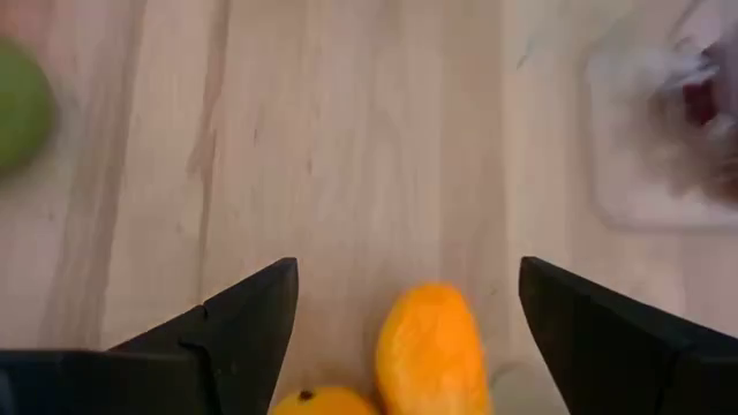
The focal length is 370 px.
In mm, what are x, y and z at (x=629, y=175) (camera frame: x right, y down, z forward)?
(190, -26, 273)

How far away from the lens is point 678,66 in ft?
0.978

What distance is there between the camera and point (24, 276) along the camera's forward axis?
0.620 feet

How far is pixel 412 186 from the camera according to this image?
239 mm

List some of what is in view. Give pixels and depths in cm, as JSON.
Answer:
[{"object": "oblong yellow-orange fruit", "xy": [432, 345], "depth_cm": 18.0}]

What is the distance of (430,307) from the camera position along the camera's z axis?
0.619 ft

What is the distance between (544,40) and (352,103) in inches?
6.20

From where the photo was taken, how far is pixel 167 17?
222 mm

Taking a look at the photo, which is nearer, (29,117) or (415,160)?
(29,117)

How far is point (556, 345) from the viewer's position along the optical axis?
0.087 m

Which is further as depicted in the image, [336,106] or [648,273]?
[648,273]

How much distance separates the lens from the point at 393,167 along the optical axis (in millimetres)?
238

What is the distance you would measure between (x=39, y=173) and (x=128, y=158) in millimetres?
43

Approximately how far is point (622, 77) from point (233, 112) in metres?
0.285

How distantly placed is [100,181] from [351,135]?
14.2cm

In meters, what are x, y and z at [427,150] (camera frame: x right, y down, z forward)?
(0.036, -0.039, 0.244)

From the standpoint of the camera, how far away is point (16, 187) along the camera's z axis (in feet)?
0.635

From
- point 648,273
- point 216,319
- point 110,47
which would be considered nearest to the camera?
point 216,319
